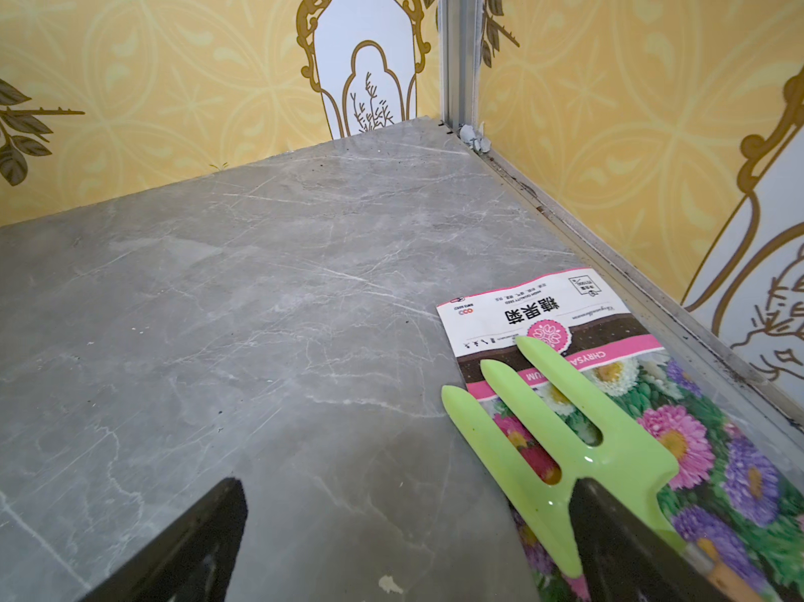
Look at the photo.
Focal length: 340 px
Input: Is the green hand fork near <629, 462> on the left or right of the gripper as seen in the photo?
Output: That's right.
Input: How far is it, along the gripper's heading, from the fingertips to the green hand fork near <629, 462>? Use cm. A rough figure will do.
Output: Around 4 centimeters to go.
